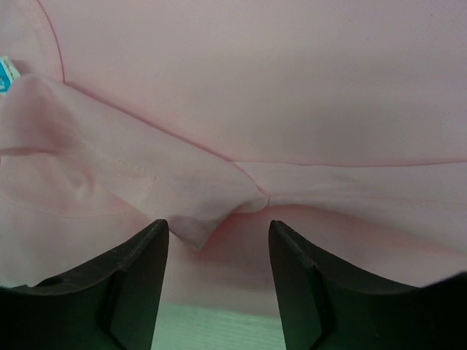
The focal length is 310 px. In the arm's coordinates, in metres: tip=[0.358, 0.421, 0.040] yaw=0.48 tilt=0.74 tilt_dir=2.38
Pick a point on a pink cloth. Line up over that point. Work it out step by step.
Pink cloth: at (218, 119)
Going straight down, the gripper lands at: (220, 214)
Error right in the picture: about -0.004 m
Error up in the picture: about 0.051 m
Picture right, in the arm's axes = (cos(yaw), sin(yaw)) = (cos(0.48), sin(0.48)) = (0.887, 0.462)
Picture up, in the arm's axes = (-sin(yaw), cos(yaw)) = (-0.462, 0.887)
Move = error right * picture right + error up * picture up = -0.004 * (0.887, 0.462) + 0.051 * (-0.462, 0.887) = (-0.027, 0.043) m
Goal = tip + move = (0.358, 0.421) + (-0.027, 0.043) = (0.331, 0.464) m
Distance to move = sqrt((-0.027)^2 + 0.043^2) = 0.051 m
Lined up before moving (within 0.02 m)? 0.051 >= 0.02, so no
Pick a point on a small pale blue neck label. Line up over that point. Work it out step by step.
Small pale blue neck label: at (1, 72)
Going straight down, the gripper lands at: (220, 214)
Error right in the picture: about -0.148 m
Error up in the picture: about 0.080 m
Picture right, in the arm's axes = (cos(yaw), sin(yaw)) = (cos(0.48), sin(0.48)) = (0.887, 0.462)
Picture up, in the arm's axes = (-sin(yaw), cos(yaw)) = (-0.462, 0.887)
Move = error right * picture right + error up * picture up = -0.148 * (0.887, 0.462) + 0.080 * (-0.462, 0.887) = (-0.168, 0.003) m
Goal = tip + move = (0.358, 0.421) + (-0.168, 0.003) = (0.190, 0.424) m
Distance to move = sqrt((-0.168)^2 + 0.003^2) = 0.168 m
Lined up before moving (within 0.02 m)? 0.168 >= 0.02, so no
